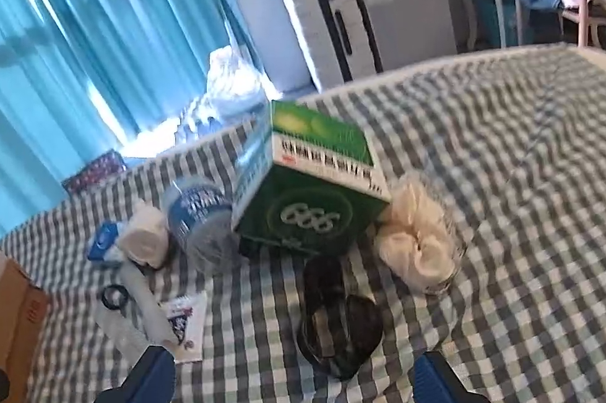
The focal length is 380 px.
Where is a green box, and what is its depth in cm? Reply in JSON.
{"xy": [311, 190], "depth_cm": 24.4}
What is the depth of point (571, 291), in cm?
21.4
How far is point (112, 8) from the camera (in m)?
1.553
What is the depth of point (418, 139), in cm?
33.6
